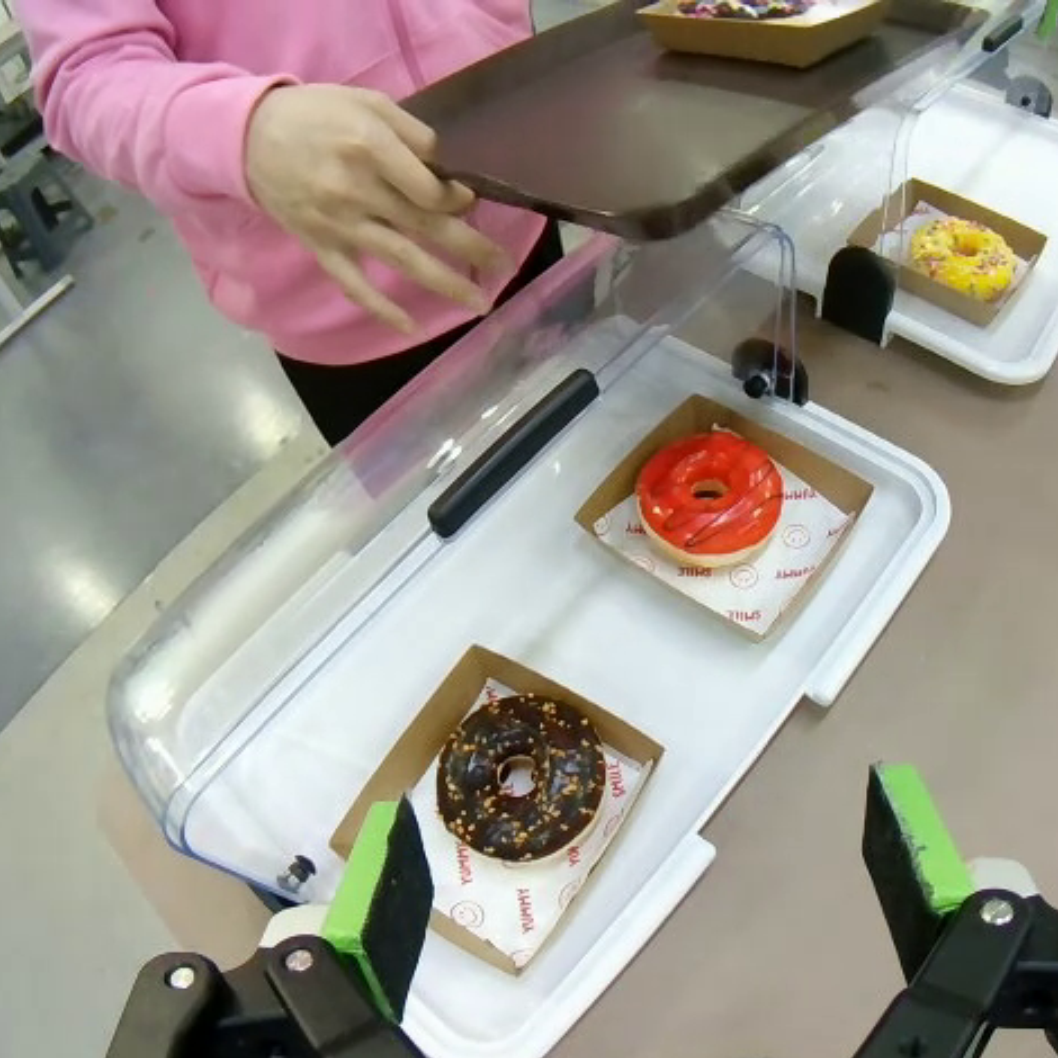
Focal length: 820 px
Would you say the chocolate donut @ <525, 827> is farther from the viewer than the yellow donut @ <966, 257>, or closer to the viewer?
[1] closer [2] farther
[1]
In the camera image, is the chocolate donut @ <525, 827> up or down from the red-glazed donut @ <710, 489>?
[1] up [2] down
[2]
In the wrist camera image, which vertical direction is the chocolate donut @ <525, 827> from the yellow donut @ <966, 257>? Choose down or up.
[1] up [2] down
[2]
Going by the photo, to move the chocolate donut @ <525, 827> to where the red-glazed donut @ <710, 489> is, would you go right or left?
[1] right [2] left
[1]
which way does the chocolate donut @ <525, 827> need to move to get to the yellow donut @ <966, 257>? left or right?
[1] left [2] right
[2]
